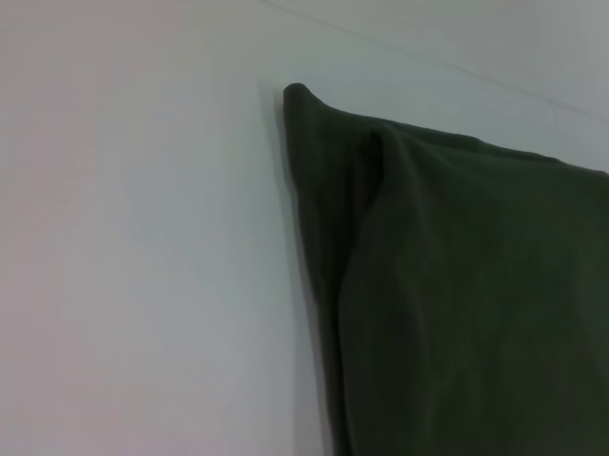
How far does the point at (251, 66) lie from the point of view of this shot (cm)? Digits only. 31.6
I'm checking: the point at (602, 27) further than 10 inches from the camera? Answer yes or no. Yes.
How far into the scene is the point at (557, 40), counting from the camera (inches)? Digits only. 20.3
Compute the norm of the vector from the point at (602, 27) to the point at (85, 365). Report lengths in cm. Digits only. 59.0
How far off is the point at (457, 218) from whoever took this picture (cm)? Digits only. 30.0
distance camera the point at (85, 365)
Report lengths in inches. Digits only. 8.1
